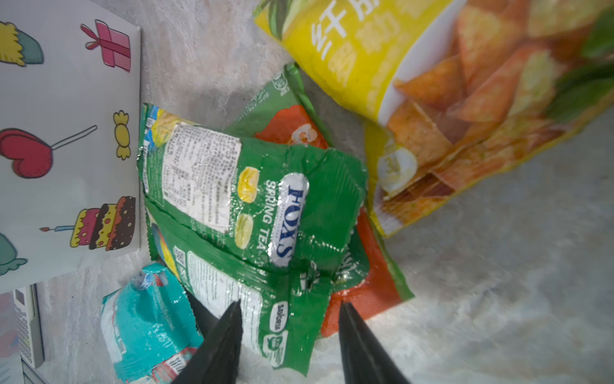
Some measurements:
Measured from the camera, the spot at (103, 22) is 0.18 m away.
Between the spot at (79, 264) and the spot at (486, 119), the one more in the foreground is the spot at (486, 119).
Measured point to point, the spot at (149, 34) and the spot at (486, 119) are 0.26 m apart.
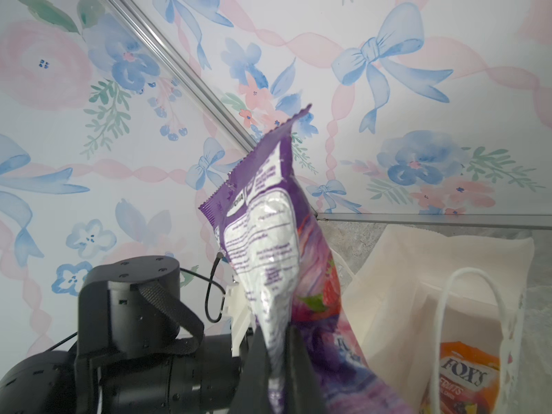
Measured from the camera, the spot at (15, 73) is 0.41 m away.
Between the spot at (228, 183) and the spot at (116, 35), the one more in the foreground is the spot at (228, 183).
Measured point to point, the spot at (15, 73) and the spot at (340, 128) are 0.60 m apart.
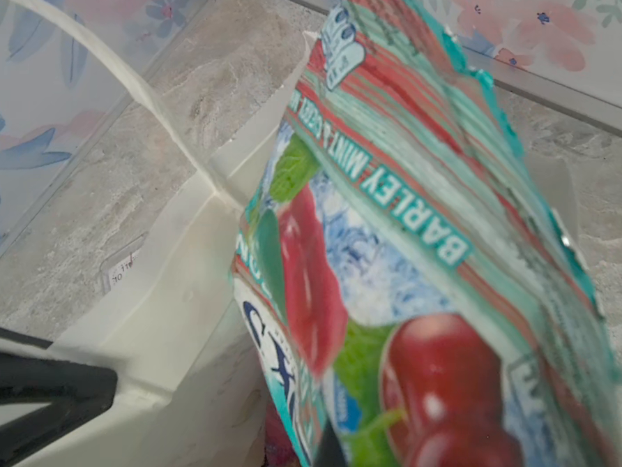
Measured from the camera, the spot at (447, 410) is 0.07 m away.
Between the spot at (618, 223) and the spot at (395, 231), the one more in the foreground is the spot at (395, 231).
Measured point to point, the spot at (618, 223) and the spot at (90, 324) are 0.39 m apart.
